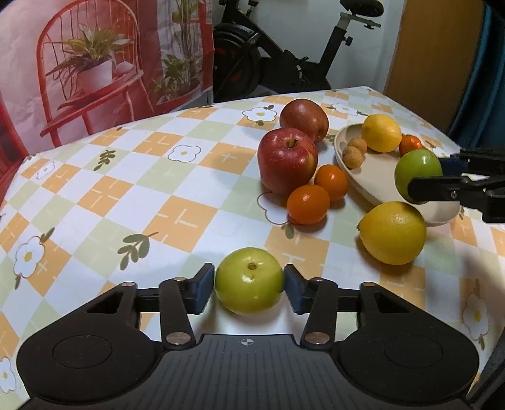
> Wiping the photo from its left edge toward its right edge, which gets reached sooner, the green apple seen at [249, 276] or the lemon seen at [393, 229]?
The green apple.
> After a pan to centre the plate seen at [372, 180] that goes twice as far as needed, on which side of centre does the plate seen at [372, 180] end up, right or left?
Left.
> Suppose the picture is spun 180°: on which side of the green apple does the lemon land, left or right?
Left.
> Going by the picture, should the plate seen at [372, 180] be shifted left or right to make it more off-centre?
Right.
